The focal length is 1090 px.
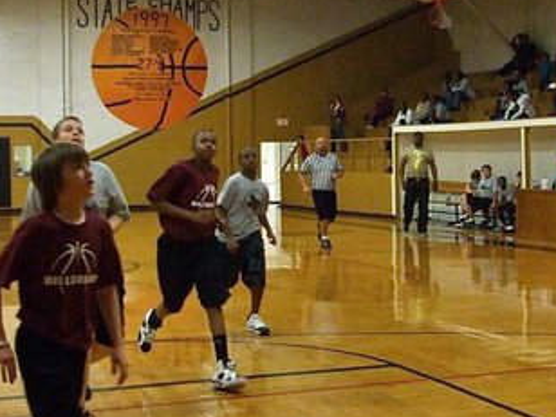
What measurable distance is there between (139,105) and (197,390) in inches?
895

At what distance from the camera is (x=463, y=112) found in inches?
1008

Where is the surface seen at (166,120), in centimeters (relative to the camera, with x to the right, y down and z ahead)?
(-296, -238, 2952)

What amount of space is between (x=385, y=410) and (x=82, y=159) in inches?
112

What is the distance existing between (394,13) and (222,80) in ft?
18.5

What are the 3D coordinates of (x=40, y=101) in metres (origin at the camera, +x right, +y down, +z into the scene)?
(-6.03, -2.72, 28.24)

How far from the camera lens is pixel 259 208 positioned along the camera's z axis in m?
8.51

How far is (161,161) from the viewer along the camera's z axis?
2941cm

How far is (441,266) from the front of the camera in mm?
14369

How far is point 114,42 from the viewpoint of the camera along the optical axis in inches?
1136

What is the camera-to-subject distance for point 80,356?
418 cm

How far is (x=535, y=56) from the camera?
25719 mm

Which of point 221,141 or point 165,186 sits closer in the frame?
point 165,186

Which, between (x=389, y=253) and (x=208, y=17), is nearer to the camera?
(x=389, y=253)

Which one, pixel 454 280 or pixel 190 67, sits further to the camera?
pixel 190 67

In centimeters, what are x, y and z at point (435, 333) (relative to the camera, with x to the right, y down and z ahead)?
(133, 104, 912)

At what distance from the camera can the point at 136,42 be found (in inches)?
1146

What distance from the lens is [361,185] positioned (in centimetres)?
2564

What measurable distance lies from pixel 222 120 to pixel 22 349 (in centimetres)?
2592

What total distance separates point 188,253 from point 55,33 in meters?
22.1

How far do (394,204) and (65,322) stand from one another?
1982cm

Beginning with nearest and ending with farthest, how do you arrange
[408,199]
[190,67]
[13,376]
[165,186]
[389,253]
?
[13,376] < [165,186] < [389,253] < [408,199] < [190,67]

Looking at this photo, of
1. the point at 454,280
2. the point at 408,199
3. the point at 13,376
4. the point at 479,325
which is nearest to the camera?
the point at 13,376
